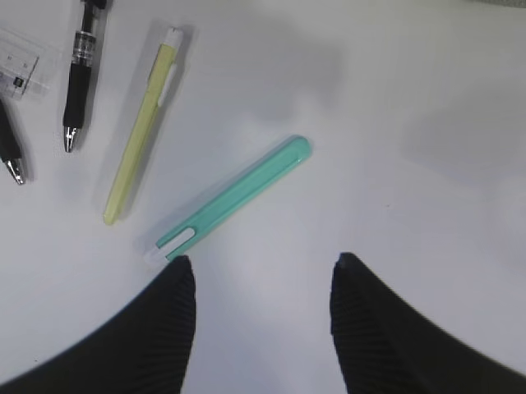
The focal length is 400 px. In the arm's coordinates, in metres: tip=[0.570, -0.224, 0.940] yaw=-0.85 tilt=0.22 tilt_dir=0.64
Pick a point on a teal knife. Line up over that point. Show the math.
Teal knife: at (234, 198)
Spot straight below the gripper: (252, 176)
Error right in the picture ~ -0.011 m
Error up in the picture ~ -0.014 m
Picture right, in the arm's axes = (cos(yaw), sin(yaw)) = (cos(-0.85), sin(-0.85)) = (0.660, -0.751)
Picture up, in the arm's axes = (-sin(yaw), cos(yaw)) = (0.751, 0.660)
Move = error right * picture right + error up * picture up = -0.011 * (0.660, -0.751) + (-0.014) * (0.751, 0.660) = (-0.018, -0.001) m
Target = tip + move = (0.570, -0.224) + (-0.018, -0.001) = (0.552, -0.225) m
Length of the move = sqrt((-0.018)**2 + (-0.001)**2) = 0.018 m
Lined up already (within 0.02 m)? 0.018 < 0.02, so yes
